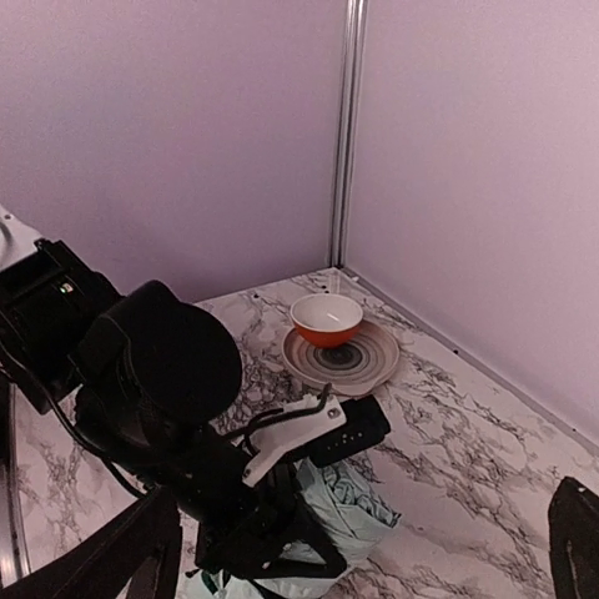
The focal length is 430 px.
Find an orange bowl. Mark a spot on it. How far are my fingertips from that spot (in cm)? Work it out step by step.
Where the fingertips would meet: pixel (366, 515), depth ≈ 9.4 cm
Orange bowl: pixel (326, 312), depth ≈ 73.3 cm
Ahead = object depth − fingertip depth = 73.3 − 9.4 = 63.9 cm
Right of the fingertips ≈ -6.1 cm
Down from the fingertips ≈ -2.6 cm
Straight-line distance = √(ahead² + right² + down²) = √(63.9² + (-6.1)² + (-2.6)²) = 64.2 cm
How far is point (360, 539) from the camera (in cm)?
26.3
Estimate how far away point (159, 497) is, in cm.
8.4
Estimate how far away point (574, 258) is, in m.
0.555
